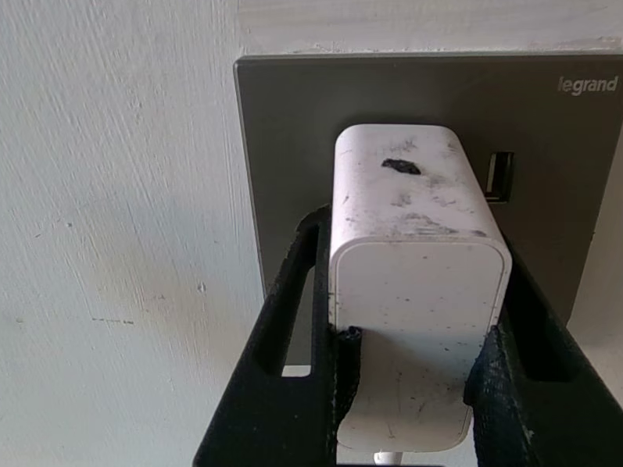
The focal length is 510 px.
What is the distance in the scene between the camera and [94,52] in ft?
0.433

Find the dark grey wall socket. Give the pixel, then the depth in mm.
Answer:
(434, 92), 123 mm

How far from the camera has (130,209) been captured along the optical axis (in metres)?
0.151

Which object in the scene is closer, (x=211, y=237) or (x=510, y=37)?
(x=510, y=37)

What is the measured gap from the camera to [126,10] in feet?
0.417

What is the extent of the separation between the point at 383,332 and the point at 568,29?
0.287 feet

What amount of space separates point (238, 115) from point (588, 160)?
92 mm

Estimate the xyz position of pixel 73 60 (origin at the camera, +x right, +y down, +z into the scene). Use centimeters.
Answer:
(-5.9, -4.3, 13.3)

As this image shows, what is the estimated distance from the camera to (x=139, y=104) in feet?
0.449

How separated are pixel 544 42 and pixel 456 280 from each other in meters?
0.072

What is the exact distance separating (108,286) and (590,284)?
150 millimetres

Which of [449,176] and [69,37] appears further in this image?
[69,37]

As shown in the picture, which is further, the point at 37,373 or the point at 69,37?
the point at 37,373

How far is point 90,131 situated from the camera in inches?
5.56

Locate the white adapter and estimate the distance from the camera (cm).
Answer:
[410, 218], 9.1 cm

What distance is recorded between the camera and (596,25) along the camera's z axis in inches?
4.69

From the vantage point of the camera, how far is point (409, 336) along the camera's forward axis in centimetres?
9.6

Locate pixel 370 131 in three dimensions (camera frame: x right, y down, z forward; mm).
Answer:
(14, -24, 123)

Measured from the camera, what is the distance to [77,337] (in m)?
0.173
